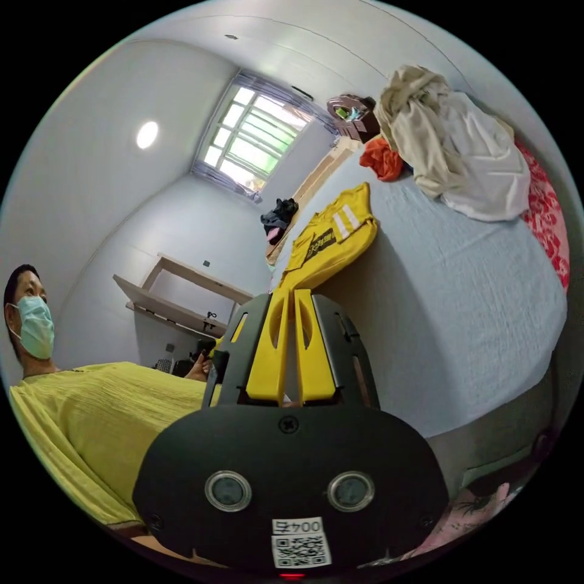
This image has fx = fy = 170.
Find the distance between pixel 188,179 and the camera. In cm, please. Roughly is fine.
about 362 cm
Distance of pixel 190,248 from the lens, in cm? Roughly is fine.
about 309 cm
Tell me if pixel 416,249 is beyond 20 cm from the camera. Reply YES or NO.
YES
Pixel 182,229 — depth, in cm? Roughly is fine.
about 311 cm
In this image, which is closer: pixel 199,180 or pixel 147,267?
pixel 147,267
